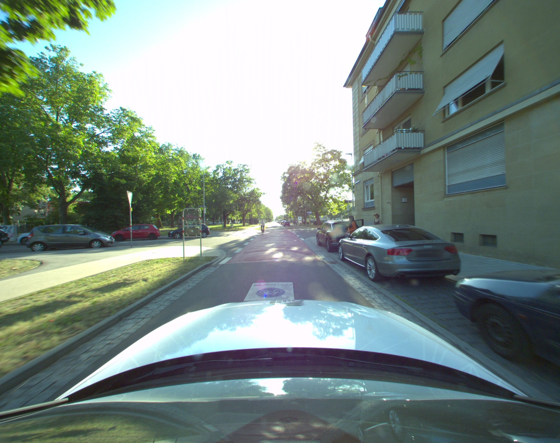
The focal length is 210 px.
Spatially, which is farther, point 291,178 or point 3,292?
point 291,178

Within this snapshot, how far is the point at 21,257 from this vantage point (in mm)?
9416

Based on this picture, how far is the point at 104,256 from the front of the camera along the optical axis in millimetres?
9594

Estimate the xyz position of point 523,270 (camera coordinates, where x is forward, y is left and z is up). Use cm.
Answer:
(260, -297, -61)

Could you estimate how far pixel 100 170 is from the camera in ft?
76.5

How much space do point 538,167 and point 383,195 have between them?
328 inches

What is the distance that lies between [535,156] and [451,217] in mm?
3282

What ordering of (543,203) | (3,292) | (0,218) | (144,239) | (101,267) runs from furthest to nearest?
1. (0,218)
2. (144,239)
3. (101,267)
4. (543,203)
5. (3,292)

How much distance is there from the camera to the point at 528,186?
611cm

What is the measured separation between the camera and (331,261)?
27.0 ft

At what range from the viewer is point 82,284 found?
5.45 metres

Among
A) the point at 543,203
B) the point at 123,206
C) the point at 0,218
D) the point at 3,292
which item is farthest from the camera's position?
the point at 0,218

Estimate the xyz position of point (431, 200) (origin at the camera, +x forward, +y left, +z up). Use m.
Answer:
(9.85, -6.96, 0.90)

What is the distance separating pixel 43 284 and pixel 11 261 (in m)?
5.40

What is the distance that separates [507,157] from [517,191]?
1141mm

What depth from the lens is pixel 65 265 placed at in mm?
7486

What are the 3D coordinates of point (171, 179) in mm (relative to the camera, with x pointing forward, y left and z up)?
(31077, 16724, 5927)

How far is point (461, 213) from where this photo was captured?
8.29 meters

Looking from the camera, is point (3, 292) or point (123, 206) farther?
point (123, 206)

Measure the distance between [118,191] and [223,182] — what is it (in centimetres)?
1772

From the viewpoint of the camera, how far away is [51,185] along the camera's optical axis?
25641mm

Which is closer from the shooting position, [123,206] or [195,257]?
[195,257]

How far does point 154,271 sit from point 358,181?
16.4 meters
